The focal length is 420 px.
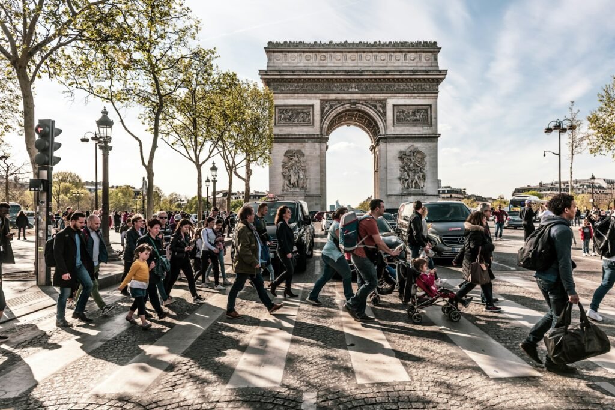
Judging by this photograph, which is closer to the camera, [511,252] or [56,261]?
[56,261]

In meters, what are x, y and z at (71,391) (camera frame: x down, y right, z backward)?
(1.71, -2.17, -3.81)

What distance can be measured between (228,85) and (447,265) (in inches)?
542

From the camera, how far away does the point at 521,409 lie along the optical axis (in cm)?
326

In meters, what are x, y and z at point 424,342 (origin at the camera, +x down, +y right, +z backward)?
(1.65, 1.41, -5.01)

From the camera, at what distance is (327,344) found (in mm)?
4996

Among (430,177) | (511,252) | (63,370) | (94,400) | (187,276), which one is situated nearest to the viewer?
(94,400)

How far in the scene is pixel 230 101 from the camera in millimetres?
23219

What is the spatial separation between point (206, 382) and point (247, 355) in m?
0.77

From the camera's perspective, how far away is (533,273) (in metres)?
10.0

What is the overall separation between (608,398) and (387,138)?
3358 centimetres

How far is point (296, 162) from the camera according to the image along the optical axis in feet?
117

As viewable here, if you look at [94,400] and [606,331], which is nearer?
[94,400]

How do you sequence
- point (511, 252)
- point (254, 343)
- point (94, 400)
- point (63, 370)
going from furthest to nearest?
point (511, 252)
point (254, 343)
point (63, 370)
point (94, 400)

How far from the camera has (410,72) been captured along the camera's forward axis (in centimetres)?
3547

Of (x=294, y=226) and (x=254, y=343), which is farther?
(x=294, y=226)

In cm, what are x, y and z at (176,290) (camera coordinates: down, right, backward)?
(186, -283, -902)

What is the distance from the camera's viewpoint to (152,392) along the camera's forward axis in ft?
12.3

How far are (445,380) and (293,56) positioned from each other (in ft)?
118

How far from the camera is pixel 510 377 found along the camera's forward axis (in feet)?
12.8

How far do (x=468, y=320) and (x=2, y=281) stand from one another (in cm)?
1033

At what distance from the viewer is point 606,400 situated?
3404 mm

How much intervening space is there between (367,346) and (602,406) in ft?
7.48
